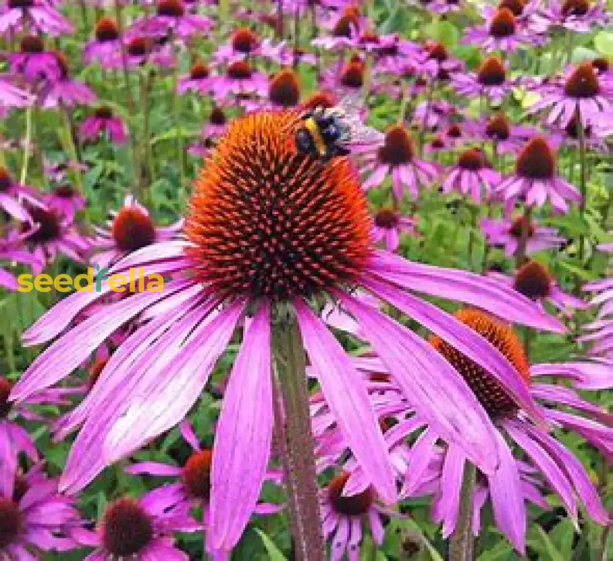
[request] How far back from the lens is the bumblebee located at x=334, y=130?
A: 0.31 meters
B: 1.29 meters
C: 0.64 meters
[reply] A
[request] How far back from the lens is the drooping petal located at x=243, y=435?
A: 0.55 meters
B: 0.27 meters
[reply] B
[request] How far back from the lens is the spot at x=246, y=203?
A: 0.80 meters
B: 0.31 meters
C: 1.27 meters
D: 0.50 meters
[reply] B
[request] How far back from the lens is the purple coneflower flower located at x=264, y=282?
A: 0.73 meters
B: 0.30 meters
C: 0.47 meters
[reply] B
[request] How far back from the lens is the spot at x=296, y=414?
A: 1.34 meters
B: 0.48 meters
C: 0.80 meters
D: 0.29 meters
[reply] D
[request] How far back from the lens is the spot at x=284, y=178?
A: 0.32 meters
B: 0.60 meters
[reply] A
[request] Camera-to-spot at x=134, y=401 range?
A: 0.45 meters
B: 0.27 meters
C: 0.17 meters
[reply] B
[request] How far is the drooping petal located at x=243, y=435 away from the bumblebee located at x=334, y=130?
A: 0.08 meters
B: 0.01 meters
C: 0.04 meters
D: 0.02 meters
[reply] A
